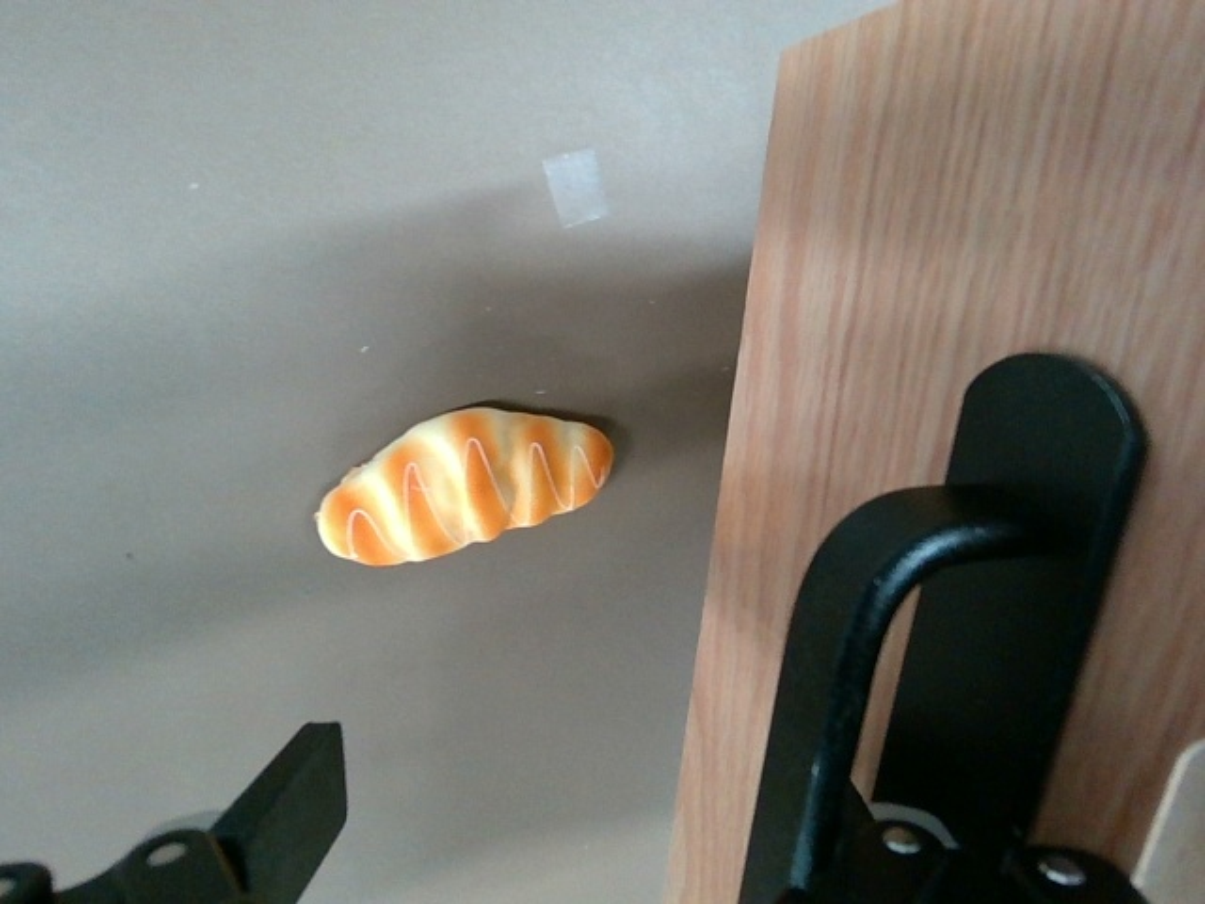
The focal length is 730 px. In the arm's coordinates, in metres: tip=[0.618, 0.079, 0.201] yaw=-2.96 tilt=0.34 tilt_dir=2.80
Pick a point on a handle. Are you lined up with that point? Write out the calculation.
Handle: at (885, 622)
Spot straight below the gripper: (461, 463)
Gap right in the picture ≈ 0.035 m
Gap up in the picture ≈ 0.047 m (measured parallel to the ground, though from here the point appears below the landing spot)
Picture right, in the arm's axes = (cos(yaw), sin(yaw)) = (cos(-2.96), sin(-2.96)) = (-0.984, -0.181)
Picture up, in the arm's axes = (-sin(yaw), cos(yaw)) = (0.181, -0.984)
Move = gap right · picture right + gap up · picture up = 0.035 · (-0.984, -0.181) + 0.047 · (0.181, -0.984) = (-0.026, -0.053) m
Target = tip + move = (0.618, 0.079) + (-0.026, -0.053) = (0.592, 0.026) m
Length of the move = √((-0.026)² + (-0.053)²) = 0.059 m
Lined up (within 0.02 m)? 0.059 ≥ 0.02, so no
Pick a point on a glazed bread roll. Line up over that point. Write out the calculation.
Glazed bread roll: at (465, 486)
Spot straight below the gripper: (461, 463)
Gap right in the picture ≈ 0.001 m
Gap up in the picture ≈ -0.009 m
Picture right, in the arm's axes = (cos(yaw), sin(yaw)) = (cos(-2.96), sin(-2.96)) = (-0.984, -0.181)
Picture up, in the arm's axes = (-sin(yaw), cos(yaw)) = (0.181, -0.984)
Move = gap right · picture right + gap up · picture up = 0.001 · (-0.984, -0.181) + (-0.009) · (0.181, -0.984) = (-0.003, 0.009) m
Target = tip + move = (0.618, 0.079) + (-0.003, 0.009) = (0.615, 0.088) m
Length of the move = √((-0.003)² + 0.009²) = 0.009 m
Lined up before the move (within 0.02 m)? 0.009 < 0.02, so yes
